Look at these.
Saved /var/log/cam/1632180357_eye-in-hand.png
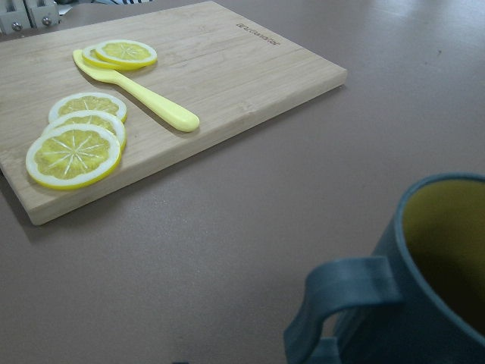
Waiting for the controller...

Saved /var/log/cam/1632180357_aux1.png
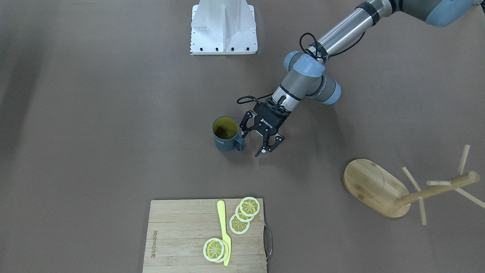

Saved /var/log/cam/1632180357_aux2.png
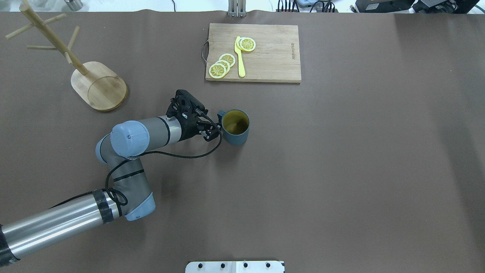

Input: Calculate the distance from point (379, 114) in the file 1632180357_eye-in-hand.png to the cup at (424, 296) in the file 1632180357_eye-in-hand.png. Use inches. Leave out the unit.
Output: 11.1
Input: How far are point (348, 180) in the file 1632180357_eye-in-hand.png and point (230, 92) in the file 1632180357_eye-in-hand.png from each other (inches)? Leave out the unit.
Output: 5.2
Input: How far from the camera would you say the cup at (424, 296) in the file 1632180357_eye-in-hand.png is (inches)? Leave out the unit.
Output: 4.1
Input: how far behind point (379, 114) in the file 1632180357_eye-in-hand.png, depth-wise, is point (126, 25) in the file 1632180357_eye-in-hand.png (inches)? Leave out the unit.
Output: 2.2
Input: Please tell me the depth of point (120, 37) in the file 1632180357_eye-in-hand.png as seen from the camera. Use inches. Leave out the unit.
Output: 15.1
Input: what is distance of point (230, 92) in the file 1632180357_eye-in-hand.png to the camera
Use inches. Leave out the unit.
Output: 12.8
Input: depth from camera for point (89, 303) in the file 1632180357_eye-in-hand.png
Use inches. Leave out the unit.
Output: 7.4
